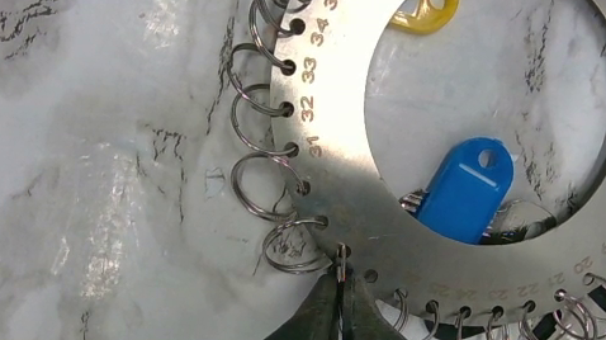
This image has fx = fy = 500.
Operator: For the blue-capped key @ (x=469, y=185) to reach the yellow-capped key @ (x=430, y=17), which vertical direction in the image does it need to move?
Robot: up
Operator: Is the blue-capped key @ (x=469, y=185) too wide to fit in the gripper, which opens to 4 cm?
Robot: no
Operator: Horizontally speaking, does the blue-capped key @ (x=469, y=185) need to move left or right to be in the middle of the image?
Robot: left
